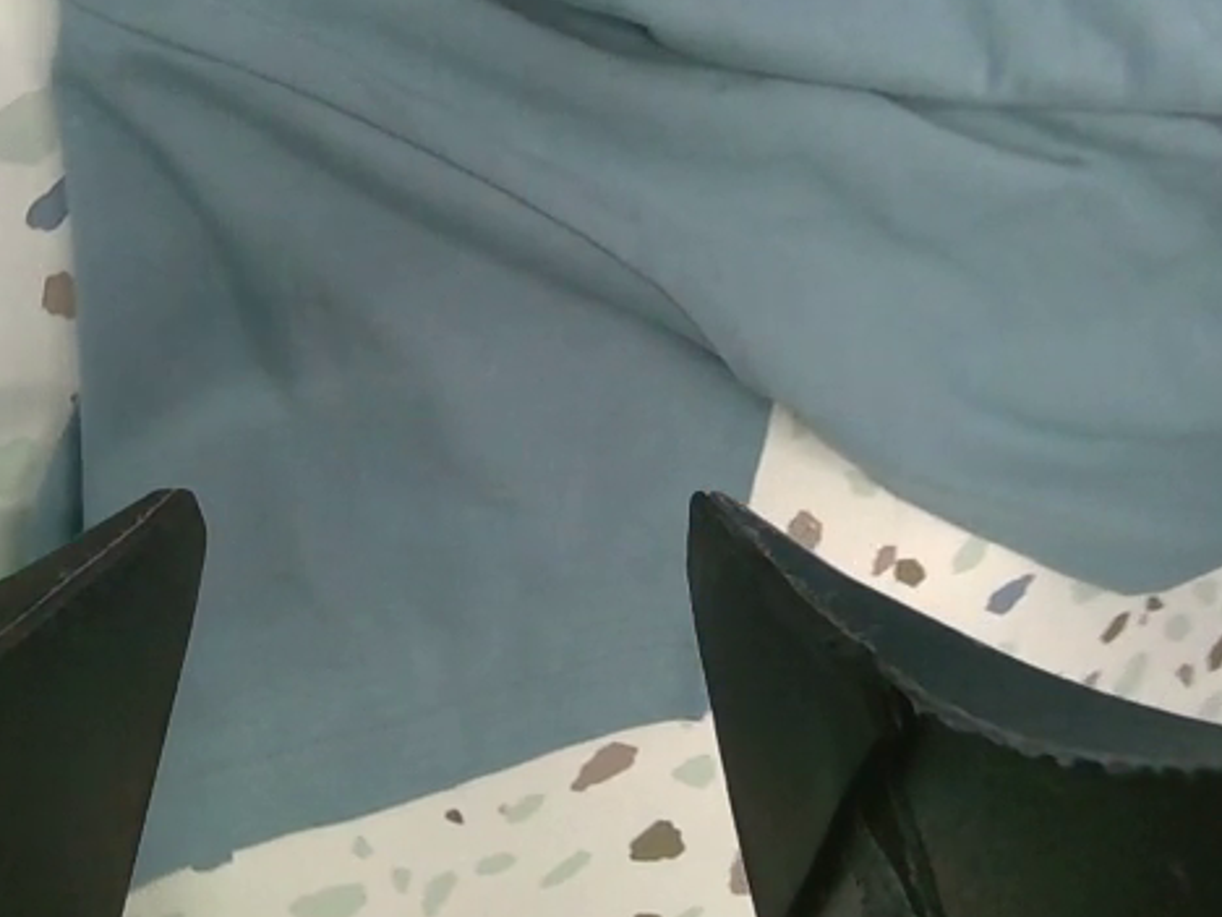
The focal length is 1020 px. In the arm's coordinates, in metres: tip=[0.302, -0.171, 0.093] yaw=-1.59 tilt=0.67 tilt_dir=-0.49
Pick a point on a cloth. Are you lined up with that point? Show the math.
Cloth: pixel (565, 87)
Spot straight below the gripper: (324, 359)
Error right in the image ≈ 0.057 m
Error up in the image ≈ 0.059 m
Image right, in the arm's axes = (cos(yaw), sin(yaw)) = (cos(-1.59), sin(-1.59)) = (-0.019, -1.000)
Image up, in the arm's axes = (-sin(yaw), cos(yaw)) = (1.000, -0.019)
Move = error right * image right + error up * image up = 0.057 * (-0.019, -1.000) + 0.059 * (1.000, -0.019) = (0.058, -0.058) m
Goal = tip + move = (0.302, -0.171) + (0.058, -0.058) = (0.360, -0.229) m
Distance to move = sqrt(0.058^2 + (-0.058)^2) = 0.082 m
Lined up (within 0.02 m)? 0.082 >= 0.02, so no
